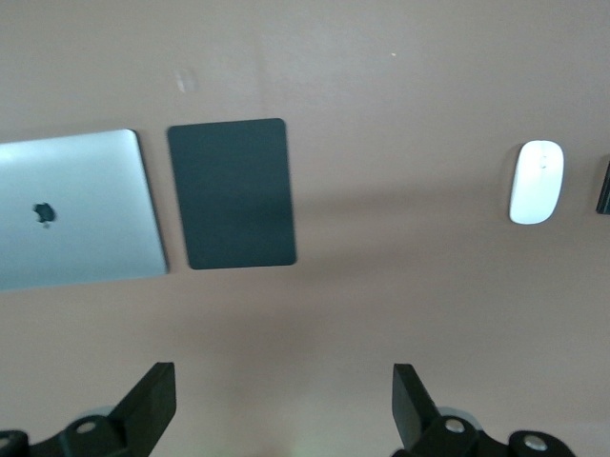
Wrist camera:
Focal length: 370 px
Q1. What's the z-distance of pixel column 592, row 177 from the camera?
A1. 496 millimeters

Q2. What's the z-distance of the mouse at column 537, row 183 from the camera?
A2. 483 millimeters

Q3. What's the z-distance of pixel column 121, row 434 from the camera?
A3. 112 millimeters

Q4. What's the z-distance of pixel column 515, row 343 from the camera?
A4. 572 millimeters

Q5. What's the z-distance of pixel column 111, row 191 from the camera?
A5. 510 millimeters

Q6. What's the z-distance of pixel column 131, row 379 from the camera?
A6. 613 millimeters

